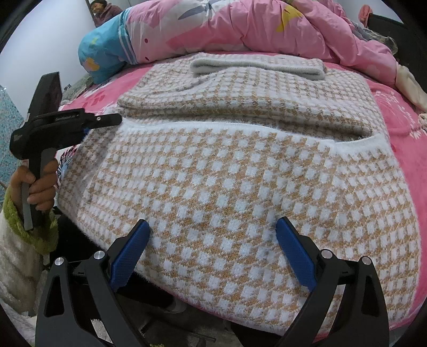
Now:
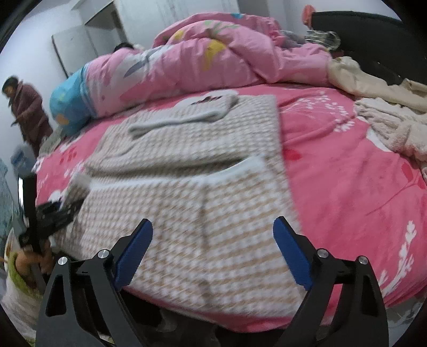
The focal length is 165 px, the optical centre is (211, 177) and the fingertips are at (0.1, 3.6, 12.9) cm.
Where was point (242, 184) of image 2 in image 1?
[374, 165]
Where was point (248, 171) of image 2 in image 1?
[378, 150]
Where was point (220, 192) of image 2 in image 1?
[354, 168]
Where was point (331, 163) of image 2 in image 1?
[416, 167]
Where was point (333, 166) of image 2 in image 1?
[417, 170]
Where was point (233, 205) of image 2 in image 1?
[370, 188]
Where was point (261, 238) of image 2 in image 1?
[398, 235]
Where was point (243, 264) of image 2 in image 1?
[378, 267]
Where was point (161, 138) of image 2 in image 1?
[254, 76]
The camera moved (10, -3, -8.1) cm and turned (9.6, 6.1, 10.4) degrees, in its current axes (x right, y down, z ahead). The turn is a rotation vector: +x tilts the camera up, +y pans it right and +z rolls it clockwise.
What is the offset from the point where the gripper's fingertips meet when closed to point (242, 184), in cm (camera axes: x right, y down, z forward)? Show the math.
Same point in image 1: (374, 165)
Lens distortion: too large to triangulate
Estimated depth ~ 19.4 cm
Right of the camera ~ 3.8 cm
Down from the camera ~ 0.9 cm
Offset = (right, down, depth) - fingertips = (3.8, 0.9, 19.4) - (0.1, 3.6, 12.9) = (3.7, -2.7, 6.5) cm
Would closing now pinch that exact spot? no
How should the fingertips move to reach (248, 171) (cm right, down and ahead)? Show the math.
Same point in image 1: (378, 150)
Lens distortion: too large to triangulate
Estimated depth ~ 19.7 cm
Right of the camera = (x - centre x) * depth / focal length = (248 - 211) * 19.7 / 165 = 4.4 cm
Down from the camera = (y - centre y) * depth / focal length = (171 - 177) * 19.7 / 165 = -0.7 cm
Offset = (right, down, depth) - fingertips = (4.4, -0.7, 19.7) - (0.1, 3.6, 12.9) = (4.3, -4.3, 6.8) cm
Would closing now pinch that exact spot? no
